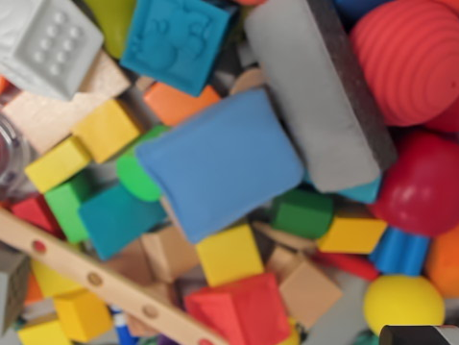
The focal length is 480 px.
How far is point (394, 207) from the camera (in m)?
0.351
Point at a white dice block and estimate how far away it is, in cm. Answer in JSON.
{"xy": [35, 36], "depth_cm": 31.1}
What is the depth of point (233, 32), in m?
0.352
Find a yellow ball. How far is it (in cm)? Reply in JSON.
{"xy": [403, 302], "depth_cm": 38.7}
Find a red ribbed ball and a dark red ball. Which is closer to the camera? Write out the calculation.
Red ribbed ball: pixel (411, 59), depth ≈ 29.5 cm
Dark red ball: pixel (430, 184), depth ≈ 34.0 cm
Compare the depths: 29.5 < 34.0
Closer: red ribbed ball
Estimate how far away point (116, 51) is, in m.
0.349
